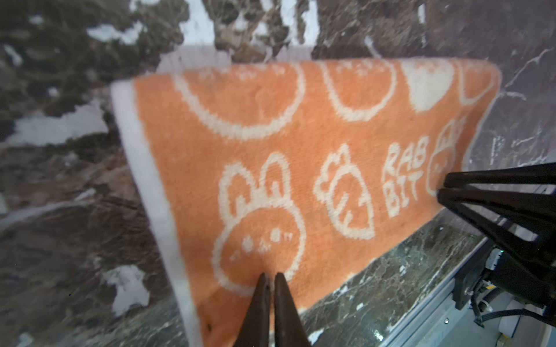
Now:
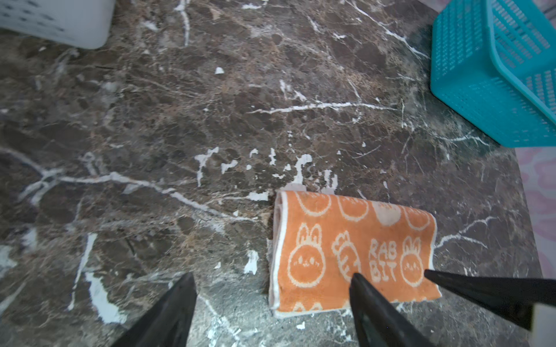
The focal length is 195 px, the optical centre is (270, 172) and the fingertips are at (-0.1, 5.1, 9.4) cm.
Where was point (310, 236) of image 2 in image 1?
[262, 188]
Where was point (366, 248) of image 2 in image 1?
[379, 165]
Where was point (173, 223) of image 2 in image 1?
out of view
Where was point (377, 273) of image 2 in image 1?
[395, 200]
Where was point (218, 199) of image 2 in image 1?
out of view
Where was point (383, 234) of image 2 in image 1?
[414, 130]
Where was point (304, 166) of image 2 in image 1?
out of view
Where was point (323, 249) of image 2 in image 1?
[297, 202]
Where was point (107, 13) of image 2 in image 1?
out of view
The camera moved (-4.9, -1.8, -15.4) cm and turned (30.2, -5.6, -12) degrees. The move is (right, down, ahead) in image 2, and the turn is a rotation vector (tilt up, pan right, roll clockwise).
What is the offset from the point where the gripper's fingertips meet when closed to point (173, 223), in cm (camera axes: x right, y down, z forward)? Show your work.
In image 1: out of view, so can't triangulate
Estimated depth ≈ 19.2 cm
Right of the camera ≈ -9.5 cm
Down from the camera ≈ 4.6 cm
Offset = (right, down, depth) − fingertips = (-9.5, 4.6, 19.2) − (-0.1, 5.1, 9.4) = (-9.4, -0.5, 9.8) cm
Is that point where the fingertips would close? no
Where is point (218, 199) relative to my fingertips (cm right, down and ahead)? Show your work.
In image 1: out of view, so can't triangulate
Estimated depth ≈ 21.2 cm
Right of the camera ≈ -5.6 cm
Down from the camera ≈ 2.7 cm
Offset = (right, down, depth) − fingertips = (-5.6, 2.7, 21.2) − (-0.1, 5.1, 9.4) = (-5.5, -2.4, 11.8) cm
Is that point where the fingertips would close? no
